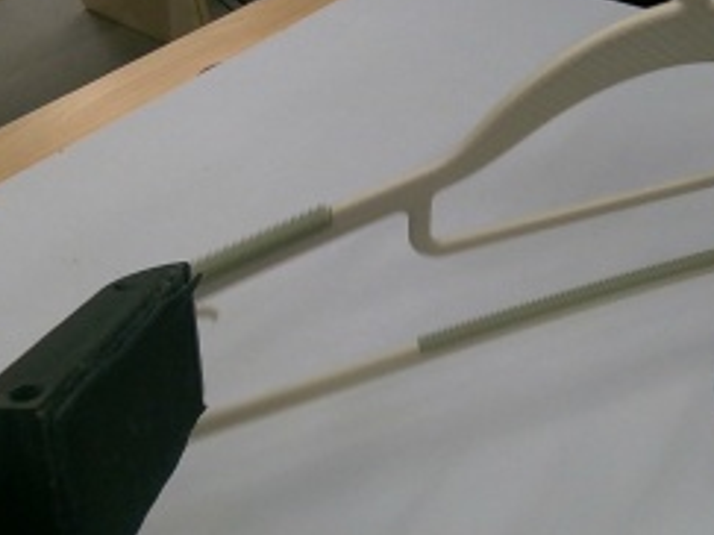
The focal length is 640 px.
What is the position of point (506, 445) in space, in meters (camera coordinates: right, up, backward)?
(0.060, -0.071, -0.252)

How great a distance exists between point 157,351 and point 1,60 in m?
2.028

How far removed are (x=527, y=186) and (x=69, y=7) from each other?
6.720ft

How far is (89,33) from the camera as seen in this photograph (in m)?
1.860

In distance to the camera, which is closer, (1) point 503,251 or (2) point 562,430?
(2) point 562,430

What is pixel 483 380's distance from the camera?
0.273 meters

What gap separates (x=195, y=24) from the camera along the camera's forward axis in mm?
1672

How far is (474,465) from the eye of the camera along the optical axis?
248 mm

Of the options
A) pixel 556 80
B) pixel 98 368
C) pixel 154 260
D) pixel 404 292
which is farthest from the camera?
pixel 154 260

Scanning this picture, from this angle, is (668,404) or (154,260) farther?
(154,260)

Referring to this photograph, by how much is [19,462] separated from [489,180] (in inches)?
12.83

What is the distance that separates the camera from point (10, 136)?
46.8 centimetres

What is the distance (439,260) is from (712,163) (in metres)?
0.180

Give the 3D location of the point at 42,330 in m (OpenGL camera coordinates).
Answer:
(-0.149, -0.030, -0.312)

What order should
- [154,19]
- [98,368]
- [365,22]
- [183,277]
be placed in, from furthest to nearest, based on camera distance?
[154,19]
[365,22]
[183,277]
[98,368]

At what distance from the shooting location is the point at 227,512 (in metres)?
0.244

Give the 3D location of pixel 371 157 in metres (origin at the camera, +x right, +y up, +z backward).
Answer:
(0.010, 0.067, -0.387)

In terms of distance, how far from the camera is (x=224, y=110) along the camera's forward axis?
43.3 cm

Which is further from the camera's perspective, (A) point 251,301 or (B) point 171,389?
(A) point 251,301

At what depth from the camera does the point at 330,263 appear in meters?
0.329

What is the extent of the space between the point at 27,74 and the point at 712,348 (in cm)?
184.7

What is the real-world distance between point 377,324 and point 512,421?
0.250ft

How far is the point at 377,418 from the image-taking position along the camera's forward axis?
26.6 centimetres
